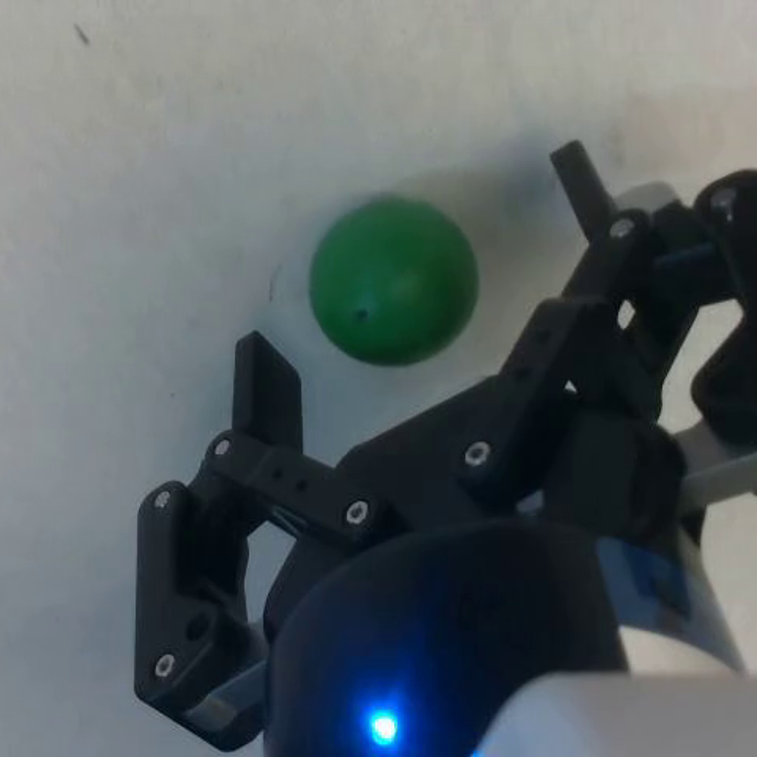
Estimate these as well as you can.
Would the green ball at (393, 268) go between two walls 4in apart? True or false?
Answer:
true
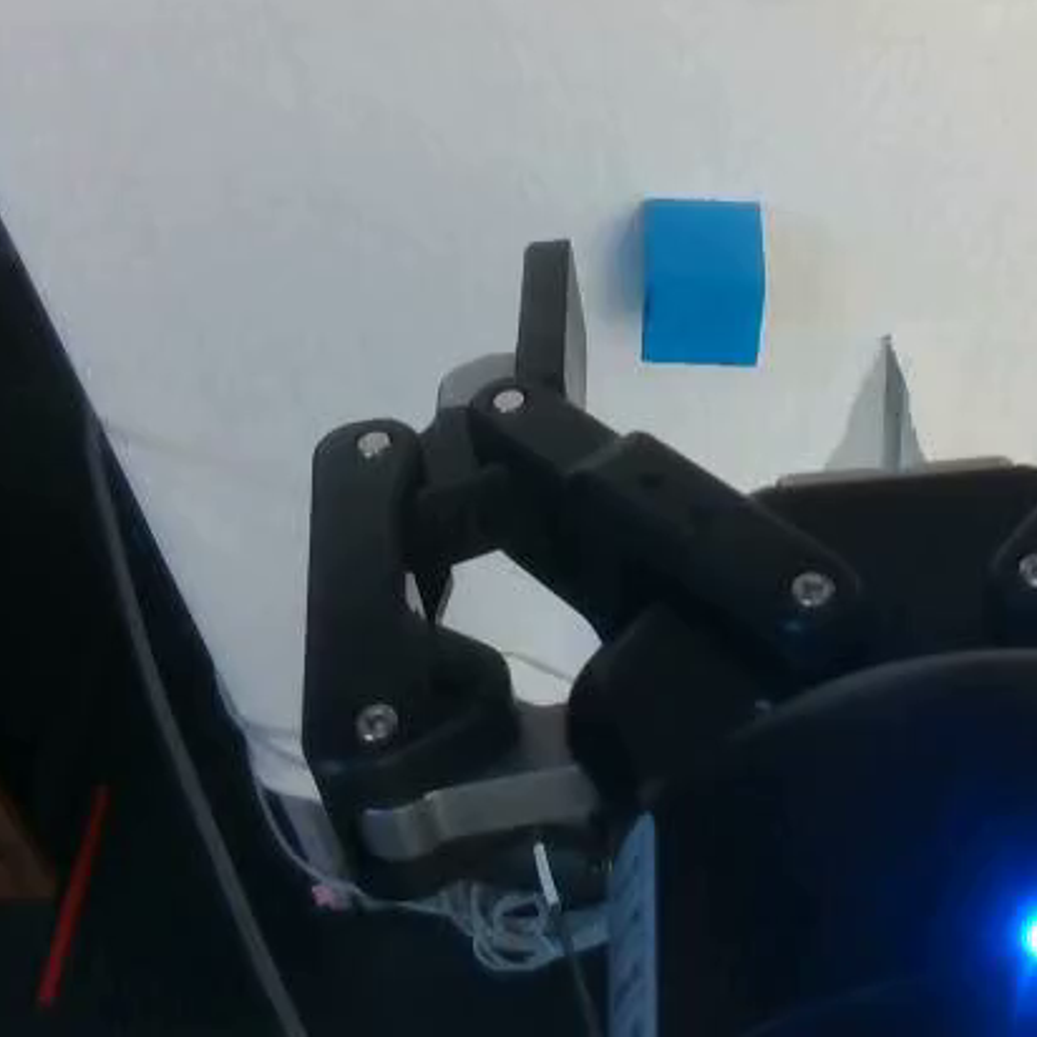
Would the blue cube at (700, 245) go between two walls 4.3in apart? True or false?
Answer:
true
